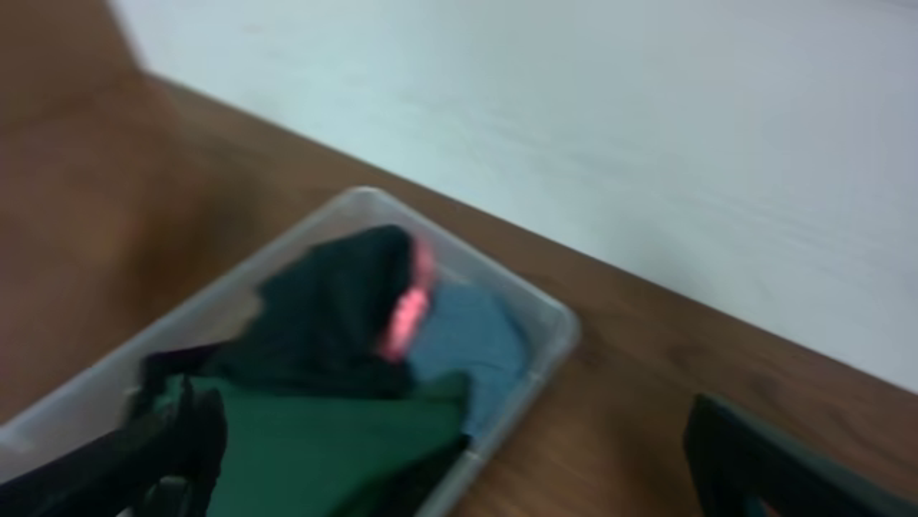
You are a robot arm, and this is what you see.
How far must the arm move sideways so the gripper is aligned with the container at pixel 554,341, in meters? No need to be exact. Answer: 0.08 m to the right
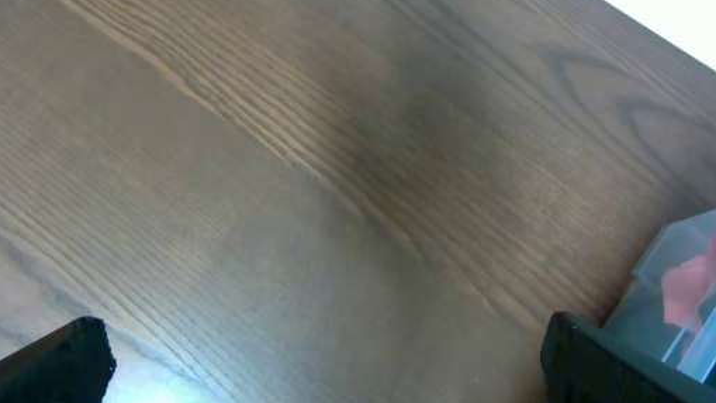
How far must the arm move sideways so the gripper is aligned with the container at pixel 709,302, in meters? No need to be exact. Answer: 0.25 m to the right
